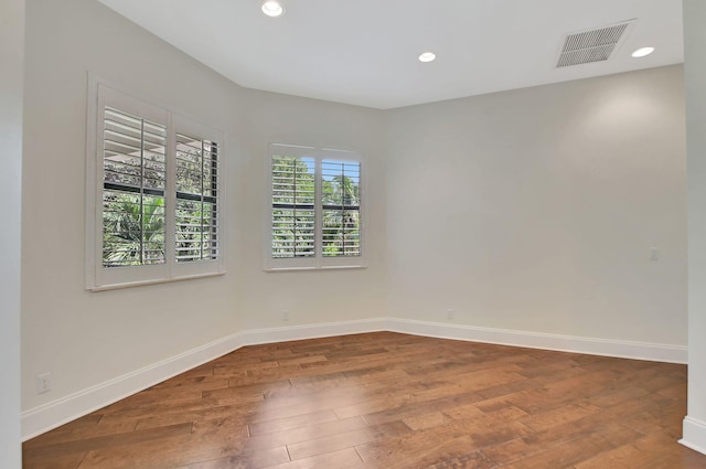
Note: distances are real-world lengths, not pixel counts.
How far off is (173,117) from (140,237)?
3.79 ft

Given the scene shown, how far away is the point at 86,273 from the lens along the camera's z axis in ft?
7.64

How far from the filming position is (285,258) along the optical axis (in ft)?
12.9

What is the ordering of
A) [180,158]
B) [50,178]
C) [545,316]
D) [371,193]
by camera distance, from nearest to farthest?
[50,178]
[180,158]
[545,316]
[371,193]

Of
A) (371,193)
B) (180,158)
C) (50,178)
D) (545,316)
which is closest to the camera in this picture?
(50,178)

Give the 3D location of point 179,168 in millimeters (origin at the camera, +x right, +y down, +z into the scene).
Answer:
(-1642, -626, 3027)

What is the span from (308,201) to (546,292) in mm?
3014

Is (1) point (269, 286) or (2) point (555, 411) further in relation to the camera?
(1) point (269, 286)

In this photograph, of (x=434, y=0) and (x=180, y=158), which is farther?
(x=180, y=158)

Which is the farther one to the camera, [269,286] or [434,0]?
[269,286]

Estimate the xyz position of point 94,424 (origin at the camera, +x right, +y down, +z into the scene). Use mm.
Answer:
(-1746, 1281, 2162)

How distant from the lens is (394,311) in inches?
171

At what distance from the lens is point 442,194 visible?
4141 millimetres

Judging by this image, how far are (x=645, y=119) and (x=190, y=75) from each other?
4.68m

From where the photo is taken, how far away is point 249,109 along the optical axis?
3.81m

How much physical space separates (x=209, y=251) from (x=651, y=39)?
4577 millimetres

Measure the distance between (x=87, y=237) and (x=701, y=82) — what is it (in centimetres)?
410

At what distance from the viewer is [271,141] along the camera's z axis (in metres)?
3.90

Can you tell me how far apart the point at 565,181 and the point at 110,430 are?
4.66m

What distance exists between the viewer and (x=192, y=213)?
3158 mm

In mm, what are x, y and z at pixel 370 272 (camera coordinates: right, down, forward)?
(231, 507, 4332)

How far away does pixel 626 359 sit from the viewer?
3334 mm

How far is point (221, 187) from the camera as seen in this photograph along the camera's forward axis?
349 centimetres
